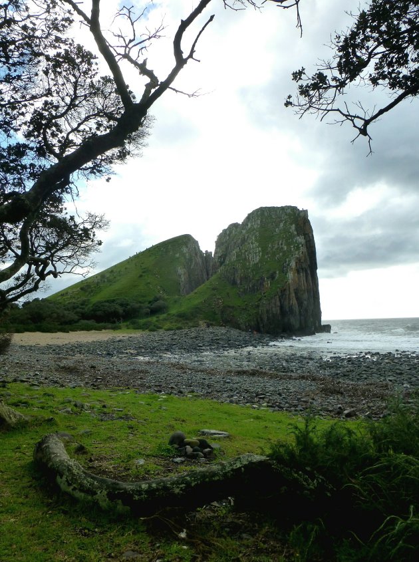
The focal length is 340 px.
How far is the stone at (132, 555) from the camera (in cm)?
350.7
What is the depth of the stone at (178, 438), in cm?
695.7
